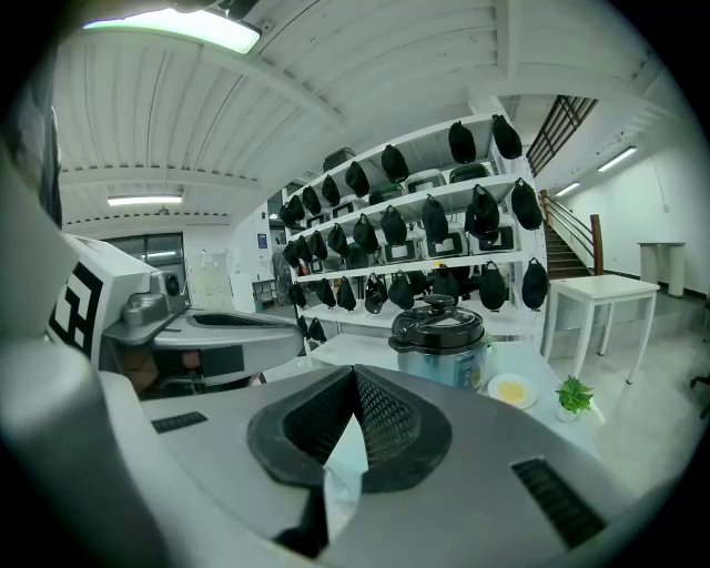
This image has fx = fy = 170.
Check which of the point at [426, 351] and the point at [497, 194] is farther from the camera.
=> The point at [497, 194]
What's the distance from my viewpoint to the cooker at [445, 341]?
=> 0.34 metres
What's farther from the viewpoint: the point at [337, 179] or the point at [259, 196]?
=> The point at [259, 196]
